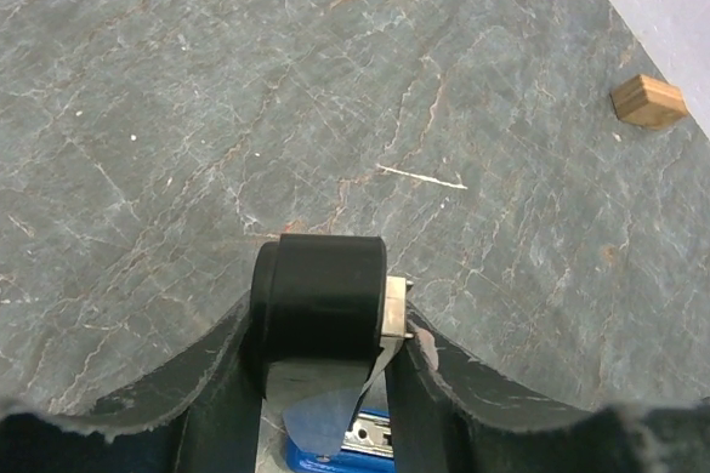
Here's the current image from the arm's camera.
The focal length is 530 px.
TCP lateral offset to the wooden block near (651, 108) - 28 cm to the right
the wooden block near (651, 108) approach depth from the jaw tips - 29 cm
